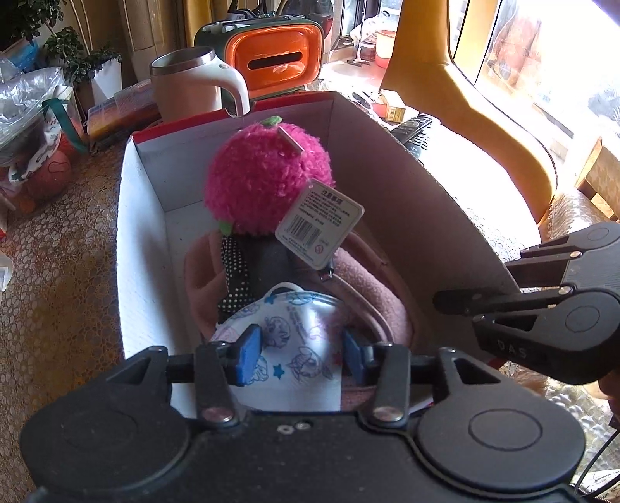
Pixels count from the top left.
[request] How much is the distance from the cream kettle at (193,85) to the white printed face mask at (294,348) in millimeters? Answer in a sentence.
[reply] distance from the cream kettle at (193,85) to the white printed face mask at (294,348) is roughly 319 mm
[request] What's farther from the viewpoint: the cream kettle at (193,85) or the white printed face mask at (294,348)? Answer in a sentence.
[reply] Of the cream kettle at (193,85) and the white printed face mask at (294,348), the one sitting further away is the cream kettle.
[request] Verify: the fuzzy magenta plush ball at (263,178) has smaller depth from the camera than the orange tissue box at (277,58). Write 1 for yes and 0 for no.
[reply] 1
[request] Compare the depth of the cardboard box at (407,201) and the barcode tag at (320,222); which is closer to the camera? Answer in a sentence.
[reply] From the camera's viewpoint, the closer of the cardboard box at (407,201) and the barcode tag at (320,222) is the barcode tag.
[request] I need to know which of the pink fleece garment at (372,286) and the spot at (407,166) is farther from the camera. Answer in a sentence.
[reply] Ranking the pink fleece garment at (372,286) and the spot at (407,166) by depth, the farther comes out as the spot at (407,166).
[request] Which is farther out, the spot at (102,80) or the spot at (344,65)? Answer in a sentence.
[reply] In this photo, of the spot at (102,80) and the spot at (344,65), the more distant one is the spot at (344,65).
